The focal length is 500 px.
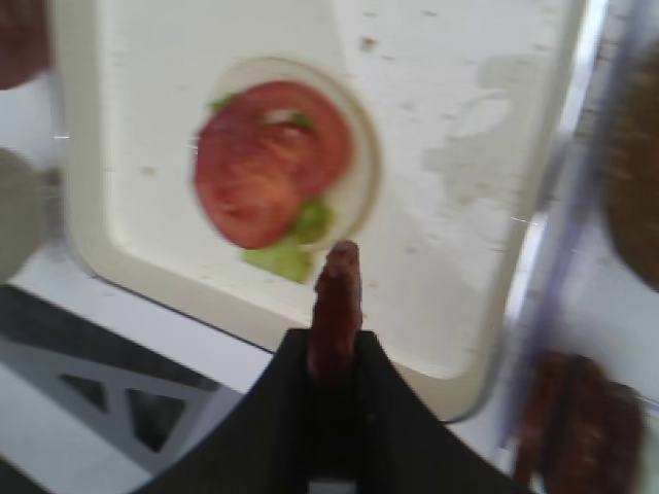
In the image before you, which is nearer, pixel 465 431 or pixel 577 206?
pixel 577 206

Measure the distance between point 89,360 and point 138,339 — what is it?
149 millimetres

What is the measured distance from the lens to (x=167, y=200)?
0.30 meters

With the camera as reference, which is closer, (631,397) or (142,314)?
(631,397)

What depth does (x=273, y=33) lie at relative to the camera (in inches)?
9.71

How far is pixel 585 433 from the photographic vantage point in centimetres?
18.7

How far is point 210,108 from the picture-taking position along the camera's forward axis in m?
0.26

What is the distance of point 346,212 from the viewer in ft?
0.81

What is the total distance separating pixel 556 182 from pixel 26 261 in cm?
31.6

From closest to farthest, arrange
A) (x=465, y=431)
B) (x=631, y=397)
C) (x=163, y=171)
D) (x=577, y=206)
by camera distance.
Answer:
(x=631, y=397), (x=577, y=206), (x=465, y=431), (x=163, y=171)

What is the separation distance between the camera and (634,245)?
6.07 inches

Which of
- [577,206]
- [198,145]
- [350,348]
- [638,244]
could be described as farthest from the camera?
[198,145]

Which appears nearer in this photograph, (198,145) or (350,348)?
(350,348)

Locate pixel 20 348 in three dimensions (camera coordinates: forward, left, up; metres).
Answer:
(0.414, 0.255, -0.095)

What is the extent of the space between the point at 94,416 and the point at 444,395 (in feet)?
1.12

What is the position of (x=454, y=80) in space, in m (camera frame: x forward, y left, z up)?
(0.224, -0.054, 0.067)

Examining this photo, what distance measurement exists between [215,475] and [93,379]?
460mm

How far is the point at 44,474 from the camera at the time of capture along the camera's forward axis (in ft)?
1.51

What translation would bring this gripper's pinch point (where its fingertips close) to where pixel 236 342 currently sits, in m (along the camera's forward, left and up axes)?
(0.201, 0.061, -0.037)

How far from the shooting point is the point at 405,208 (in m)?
0.25

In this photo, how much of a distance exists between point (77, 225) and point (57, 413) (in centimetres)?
21.2

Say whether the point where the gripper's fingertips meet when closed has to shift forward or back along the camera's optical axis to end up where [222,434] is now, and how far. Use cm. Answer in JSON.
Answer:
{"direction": "back", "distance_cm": 4.4}

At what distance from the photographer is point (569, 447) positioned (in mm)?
187

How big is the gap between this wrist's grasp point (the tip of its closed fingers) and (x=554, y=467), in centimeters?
12.1

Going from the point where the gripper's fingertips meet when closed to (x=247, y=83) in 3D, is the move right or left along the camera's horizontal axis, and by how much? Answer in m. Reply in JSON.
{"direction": "left", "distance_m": 0.041}

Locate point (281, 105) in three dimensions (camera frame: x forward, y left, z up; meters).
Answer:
(0.232, 0.023, 0.058)

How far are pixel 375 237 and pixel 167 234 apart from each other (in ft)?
0.44
